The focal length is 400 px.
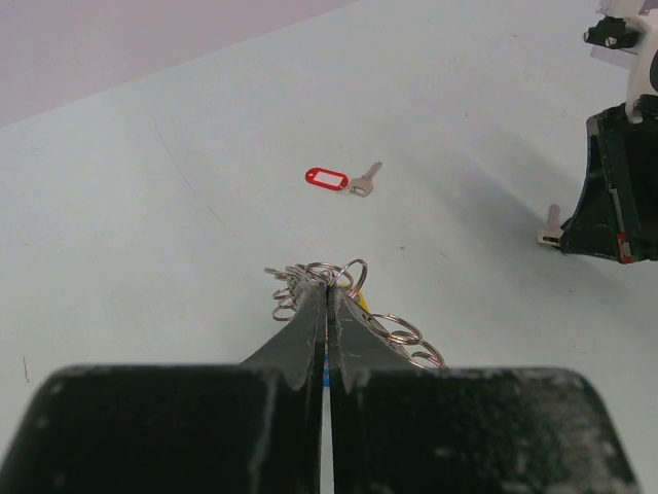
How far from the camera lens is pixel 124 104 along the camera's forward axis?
1.783 feet

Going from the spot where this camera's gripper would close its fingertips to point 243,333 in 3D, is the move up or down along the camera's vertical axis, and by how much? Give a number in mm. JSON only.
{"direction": "down", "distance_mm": 52}

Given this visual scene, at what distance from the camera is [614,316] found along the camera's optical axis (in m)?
0.319

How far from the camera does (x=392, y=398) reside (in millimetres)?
33

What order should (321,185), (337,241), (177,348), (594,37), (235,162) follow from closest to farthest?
1. (594,37)
2. (177,348)
3. (337,241)
4. (321,185)
5. (235,162)

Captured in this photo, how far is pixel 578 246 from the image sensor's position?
32.2cm

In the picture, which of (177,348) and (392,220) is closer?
(177,348)

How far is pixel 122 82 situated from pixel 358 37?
351 millimetres

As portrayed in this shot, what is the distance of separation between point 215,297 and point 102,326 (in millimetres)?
100

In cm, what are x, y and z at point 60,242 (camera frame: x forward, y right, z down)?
(40.8, -27.9, -0.8)

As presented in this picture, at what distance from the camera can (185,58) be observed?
0.591 meters

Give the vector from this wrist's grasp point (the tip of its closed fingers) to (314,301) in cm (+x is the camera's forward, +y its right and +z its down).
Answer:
(-2.0, -0.4, -0.1)

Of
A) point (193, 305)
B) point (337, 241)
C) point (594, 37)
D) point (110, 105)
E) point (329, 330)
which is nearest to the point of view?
point (329, 330)

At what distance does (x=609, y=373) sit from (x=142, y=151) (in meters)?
0.519

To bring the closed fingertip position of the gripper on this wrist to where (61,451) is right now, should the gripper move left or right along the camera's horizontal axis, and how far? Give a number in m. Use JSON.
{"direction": "left", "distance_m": 0.019}

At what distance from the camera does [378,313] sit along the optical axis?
0.336 m

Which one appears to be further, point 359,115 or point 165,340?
point 359,115

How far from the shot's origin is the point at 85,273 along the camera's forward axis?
1.253ft

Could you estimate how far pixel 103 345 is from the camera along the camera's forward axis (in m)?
0.336

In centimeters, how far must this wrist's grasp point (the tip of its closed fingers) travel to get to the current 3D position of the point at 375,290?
20.4

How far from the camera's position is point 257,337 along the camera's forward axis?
0.331m

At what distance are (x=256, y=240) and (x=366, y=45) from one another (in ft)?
1.216

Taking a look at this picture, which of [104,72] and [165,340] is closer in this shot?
[165,340]

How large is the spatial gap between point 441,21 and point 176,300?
0.562 meters

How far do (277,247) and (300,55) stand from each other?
345 mm

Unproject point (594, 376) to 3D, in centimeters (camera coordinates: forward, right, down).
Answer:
(29.3, 19.4, 9.3)

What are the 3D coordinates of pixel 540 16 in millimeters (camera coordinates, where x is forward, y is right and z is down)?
(599, 313, -351)
